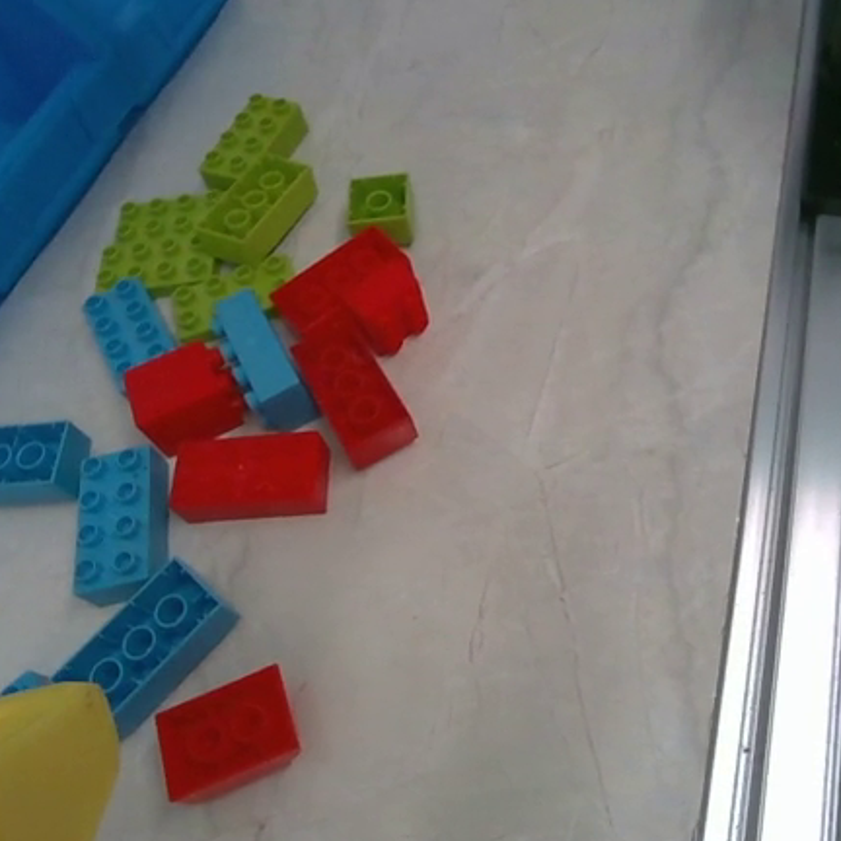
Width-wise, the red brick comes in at 0.035 m.
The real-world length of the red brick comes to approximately 0.049 m.
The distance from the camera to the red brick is 0.271 m.
